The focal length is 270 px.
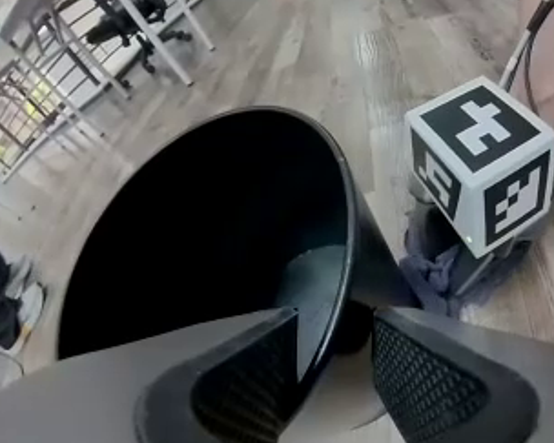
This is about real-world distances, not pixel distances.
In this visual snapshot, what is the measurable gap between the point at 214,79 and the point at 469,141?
107.6 cm

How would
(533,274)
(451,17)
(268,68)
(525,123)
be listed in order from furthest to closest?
(268,68) → (451,17) → (533,274) → (525,123)

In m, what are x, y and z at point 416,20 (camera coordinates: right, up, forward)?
(0.369, 0.554, 0.568)

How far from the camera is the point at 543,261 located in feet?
0.729

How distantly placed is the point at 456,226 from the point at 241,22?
166.6 cm

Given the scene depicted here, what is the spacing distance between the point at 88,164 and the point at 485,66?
1.652m

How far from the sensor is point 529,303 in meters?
0.217

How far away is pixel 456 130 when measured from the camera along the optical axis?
0.123 meters

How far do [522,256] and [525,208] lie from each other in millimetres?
176

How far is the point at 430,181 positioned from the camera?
15.9cm

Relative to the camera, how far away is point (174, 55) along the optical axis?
5.474 feet

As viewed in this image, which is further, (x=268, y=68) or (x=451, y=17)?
(x=268, y=68)

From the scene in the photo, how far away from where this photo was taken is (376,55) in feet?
1.860

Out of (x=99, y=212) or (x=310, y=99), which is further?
(x=99, y=212)

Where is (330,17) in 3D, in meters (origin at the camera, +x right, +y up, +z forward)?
(0.171, 0.749, 0.828)

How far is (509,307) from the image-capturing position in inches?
9.03

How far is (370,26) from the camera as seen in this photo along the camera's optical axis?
0.658 m

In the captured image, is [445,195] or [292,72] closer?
[445,195]

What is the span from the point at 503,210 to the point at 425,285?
0.145 meters

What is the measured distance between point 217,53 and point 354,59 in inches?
33.54

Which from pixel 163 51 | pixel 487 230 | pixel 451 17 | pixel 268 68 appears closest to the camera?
pixel 487 230

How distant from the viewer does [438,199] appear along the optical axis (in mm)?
163

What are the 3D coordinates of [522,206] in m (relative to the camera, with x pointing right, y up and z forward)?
(0.140, 0.004, 0.121)
